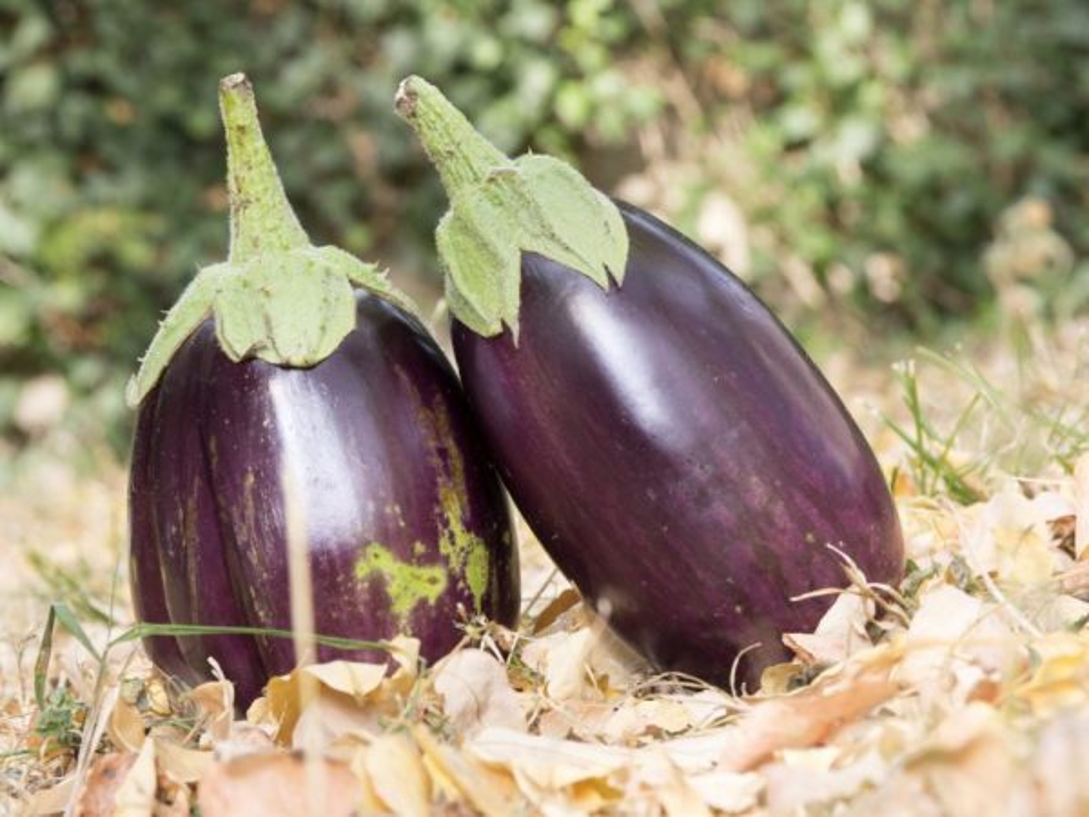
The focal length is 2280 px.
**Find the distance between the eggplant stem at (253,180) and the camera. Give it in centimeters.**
~68.4 centimeters.

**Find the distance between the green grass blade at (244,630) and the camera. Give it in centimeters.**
~63.0 centimeters.

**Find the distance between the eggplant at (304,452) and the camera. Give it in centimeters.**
~64.9 centimeters.

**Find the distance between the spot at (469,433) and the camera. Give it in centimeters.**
~67.8 centimeters.

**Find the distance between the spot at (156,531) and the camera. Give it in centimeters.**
~67.0 centimeters.

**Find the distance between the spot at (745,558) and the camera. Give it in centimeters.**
~64.1 centimeters.

